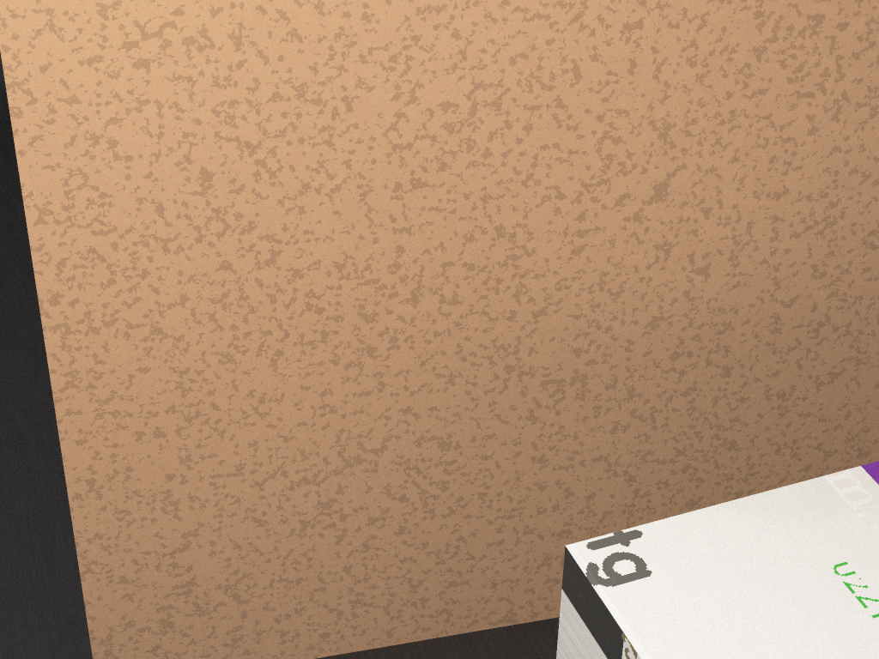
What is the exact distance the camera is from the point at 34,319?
0.441 metres

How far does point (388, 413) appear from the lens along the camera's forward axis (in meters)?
0.310

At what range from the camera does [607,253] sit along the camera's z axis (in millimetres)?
301

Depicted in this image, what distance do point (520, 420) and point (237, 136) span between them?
85 millimetres

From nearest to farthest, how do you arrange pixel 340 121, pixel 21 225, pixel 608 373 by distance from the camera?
pixel 340 121, pixel 608 373, pixel 21 225

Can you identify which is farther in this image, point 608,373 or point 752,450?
point 752,450

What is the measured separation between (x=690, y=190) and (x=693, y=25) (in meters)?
0.033

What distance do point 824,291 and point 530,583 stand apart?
0.086 metres

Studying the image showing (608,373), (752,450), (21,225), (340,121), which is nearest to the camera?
(340,121)

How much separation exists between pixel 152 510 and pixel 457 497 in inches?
2.36

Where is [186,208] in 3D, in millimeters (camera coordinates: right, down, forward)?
(-42, -20, 275)

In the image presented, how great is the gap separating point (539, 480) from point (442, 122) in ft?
0.281

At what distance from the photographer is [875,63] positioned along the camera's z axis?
0.957 feet

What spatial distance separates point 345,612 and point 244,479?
4.3cm

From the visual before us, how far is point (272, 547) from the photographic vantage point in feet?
1.057

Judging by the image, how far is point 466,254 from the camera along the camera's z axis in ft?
0.963

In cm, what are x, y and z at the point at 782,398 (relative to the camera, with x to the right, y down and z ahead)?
(6.9, 1.4, 33.3)

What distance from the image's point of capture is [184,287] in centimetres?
28.3

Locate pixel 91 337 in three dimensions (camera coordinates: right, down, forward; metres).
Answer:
(-0.060, 0.001, 0.284)

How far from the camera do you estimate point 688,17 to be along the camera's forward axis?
27.7 centimetres

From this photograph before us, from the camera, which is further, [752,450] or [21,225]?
[21,225]

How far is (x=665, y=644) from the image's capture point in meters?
0.254

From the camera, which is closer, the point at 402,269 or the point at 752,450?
the point at 402,269
